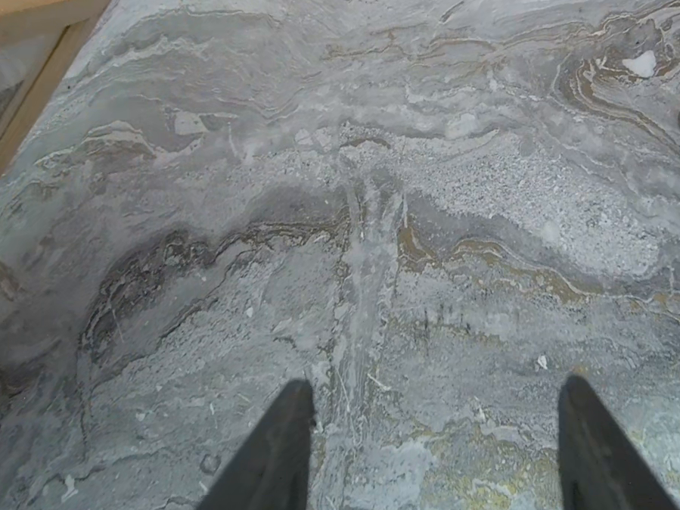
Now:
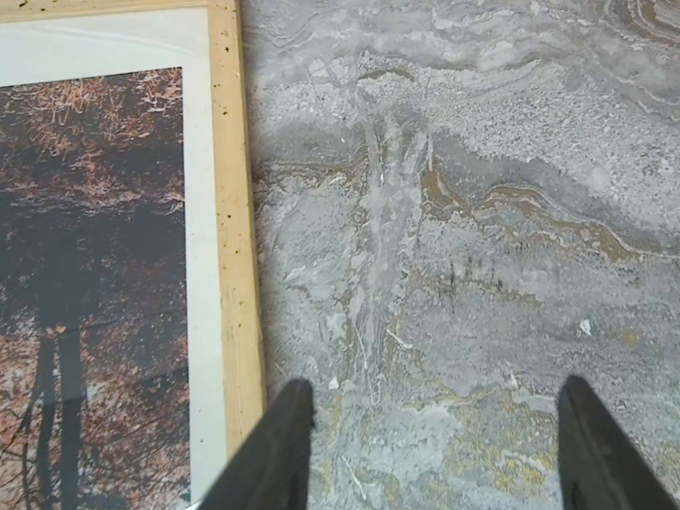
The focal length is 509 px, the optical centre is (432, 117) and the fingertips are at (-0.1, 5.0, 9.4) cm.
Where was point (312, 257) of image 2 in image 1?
[298, 309]
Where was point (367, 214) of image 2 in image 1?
[349, 268]
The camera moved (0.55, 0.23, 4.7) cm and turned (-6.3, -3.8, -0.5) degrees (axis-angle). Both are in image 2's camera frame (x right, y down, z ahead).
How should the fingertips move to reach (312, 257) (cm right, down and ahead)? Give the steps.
Same point in image 1: (298, 309)
Lens distortion: small
With the camera's turn undone = (298, 309) rotated by (6.3, 3.8, 0.5) degrees = (336, 244)
Disparity in x = 336 - 312 = 24 px
Pixels from centre = 336 - 432 = -96 px
Depth = (focal length * move right - pixels from centre * move ahead) / disparity = (509 * 0.55 - (-96) * 4.7) / 24 = (279.95 - (-451.2)) / 24 = 731.15 / 24 = 30.5 cm
Right of the camera ≈ -7.2 cm
Down from the camera ≈ 7.9 cm
Offset = (right, down, depth) - fingertips = (-7.2, 7.9, 30.5) - (-0.1, 5.0, 9.4) = (-7.1, 2.9, 21.1) cm
Would the fingertips close on that exact spot? no
